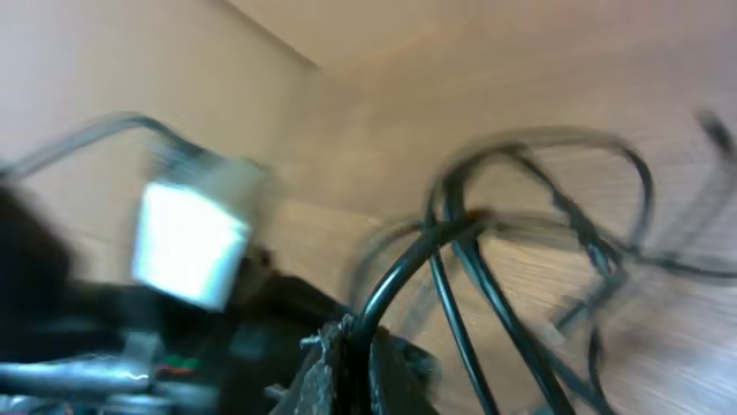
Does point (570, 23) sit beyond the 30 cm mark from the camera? Yes
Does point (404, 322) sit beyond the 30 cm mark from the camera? Yes
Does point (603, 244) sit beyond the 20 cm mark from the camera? Yes
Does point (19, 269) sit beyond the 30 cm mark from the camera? No
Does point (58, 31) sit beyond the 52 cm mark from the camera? Yes
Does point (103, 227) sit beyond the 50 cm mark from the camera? Yes
